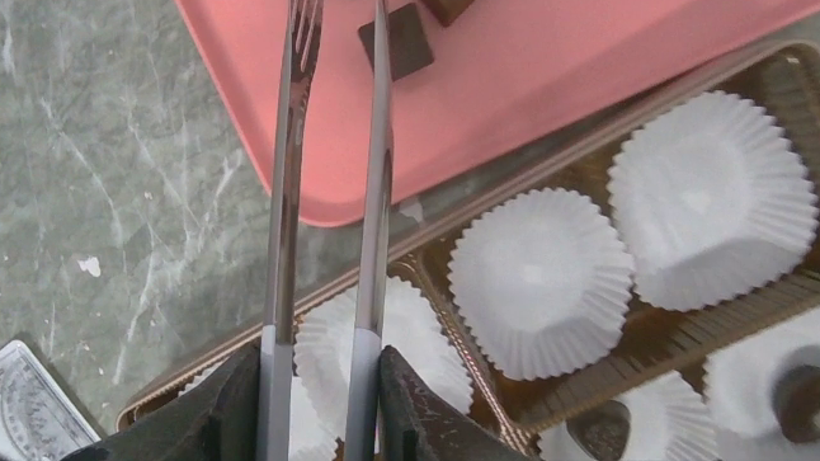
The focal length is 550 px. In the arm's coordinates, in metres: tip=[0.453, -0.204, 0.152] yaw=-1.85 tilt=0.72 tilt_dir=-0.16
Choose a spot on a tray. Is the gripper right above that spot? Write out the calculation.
Tray: at (782, 75)
Where the gripper would land: (353, 294)
Gap right in the image ≈ 0.157 m
Gap up in the image ≈ 0.087 m
Image right, in the arm's axes = (cos(yaw), sin(yaw)) = (cos(-1.85), sin(-1.85)) = (-0.276, -0.961)
Image up, in the arm's axes = (-sin(yaw), cos(yaw)) = (0.961, -0.276)
Move = gap right × image right + gap up × image up = 0.157 × (-0.276, -0.961) + 0.087 × (0.961, -0.276) = (0.040, -0.175) m
Target = tip + move = (0.453, -0.204) + (0.040, -0.175) = (0.493, -0.379) m
Distance to move = √(0.040² + (-0.175)²) = 0.180 m
Lined up (within 0.02 m)? 0.180 ≥ 0.02, so no
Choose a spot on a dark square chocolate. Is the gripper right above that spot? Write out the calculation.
Dark square chocolate: at (408, 43)
Where the gripper would land: (353, 294)
Gap right in the image ≈ 0.020 m
Gap up in the image ≈ 0.107 m
Image right, in the arm's axes = (cos(yaw), sin(yaw)) = (cos(-1.85), sin(-1.85)) = (-0.276, -0.961)
Image up, in the arm's axes = (-sin(yaw), cos(yaw)) = (0.961, -0.276)
Move = gap right × image right + gap up × image up = 0.020 × (-0.276, -0.961) + 0.107 × (0.961, -0.276) = (0.097, -0.049) m
Target = tip + move = (0.453, -0.204) + (0.097, -0.049) = (0.550, -0.253) m
Distance to move = √(0.097² + (-0.049)²) = 0.109 m
Lined up (within 0.02 m)? 0.109 ≥ 0.02, so no
